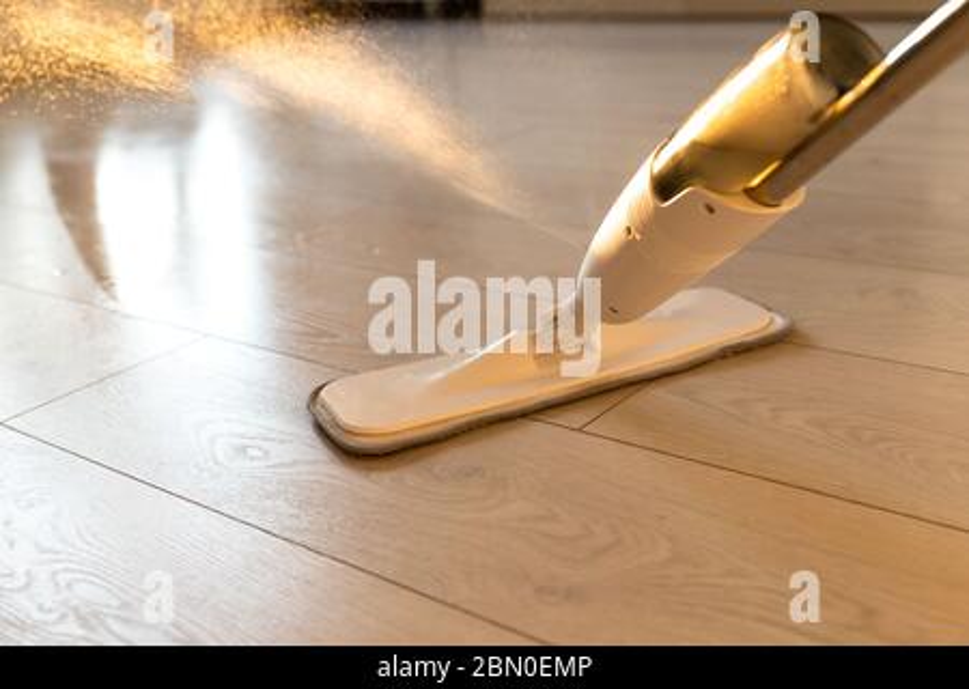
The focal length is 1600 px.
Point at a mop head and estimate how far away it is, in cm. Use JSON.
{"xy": [530, 375], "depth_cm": 118.1}
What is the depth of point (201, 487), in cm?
107.6
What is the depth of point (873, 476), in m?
1.06
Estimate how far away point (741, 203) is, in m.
1.01
